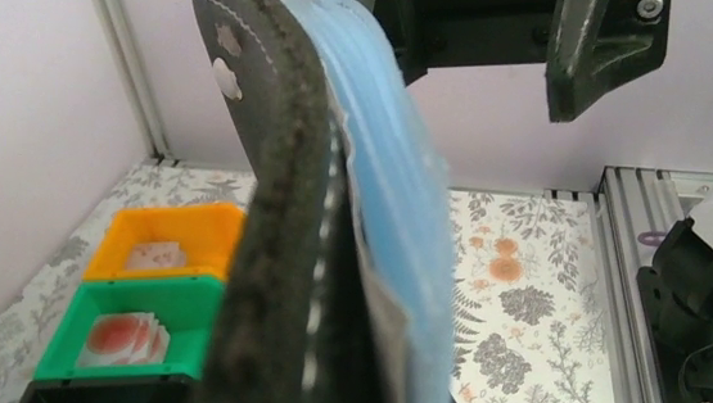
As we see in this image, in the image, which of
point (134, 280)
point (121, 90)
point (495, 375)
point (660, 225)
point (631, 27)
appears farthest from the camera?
point (121, 90)

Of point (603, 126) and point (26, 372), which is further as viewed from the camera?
point (603, 126)

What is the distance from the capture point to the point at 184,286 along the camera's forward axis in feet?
1.958

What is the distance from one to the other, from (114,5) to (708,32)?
795mm

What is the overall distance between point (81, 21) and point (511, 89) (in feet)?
1.951

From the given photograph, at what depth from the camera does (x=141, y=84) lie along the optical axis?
2.919 feet

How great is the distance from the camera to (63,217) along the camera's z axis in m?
0.776

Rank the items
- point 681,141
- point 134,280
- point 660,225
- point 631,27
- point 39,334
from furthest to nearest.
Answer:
point 681,141 → point 660,225 → point 39,334 → point 134,280 → point 631,27

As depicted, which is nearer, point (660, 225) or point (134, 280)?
point (134, 280)

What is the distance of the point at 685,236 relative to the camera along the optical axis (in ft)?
1.621

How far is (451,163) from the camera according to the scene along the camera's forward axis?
2.798ft

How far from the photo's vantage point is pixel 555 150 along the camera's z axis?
0.808 m

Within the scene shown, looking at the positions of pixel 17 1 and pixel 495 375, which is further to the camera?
pixel 17 1

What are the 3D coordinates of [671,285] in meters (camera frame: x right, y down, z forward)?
(0.300, 0.080, 0.508)

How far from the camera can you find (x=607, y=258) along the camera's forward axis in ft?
2.220

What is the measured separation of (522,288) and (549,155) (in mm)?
254

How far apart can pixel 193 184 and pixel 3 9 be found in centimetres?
32.1

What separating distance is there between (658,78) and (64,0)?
78.2 cm

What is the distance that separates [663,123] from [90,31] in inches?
31.82

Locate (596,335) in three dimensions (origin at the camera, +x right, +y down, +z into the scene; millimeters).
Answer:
(263, 147, 589)

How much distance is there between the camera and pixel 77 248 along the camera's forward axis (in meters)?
0.765

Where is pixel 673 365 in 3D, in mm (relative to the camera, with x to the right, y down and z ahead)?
(321, 166, 536)

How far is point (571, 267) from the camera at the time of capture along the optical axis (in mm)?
671
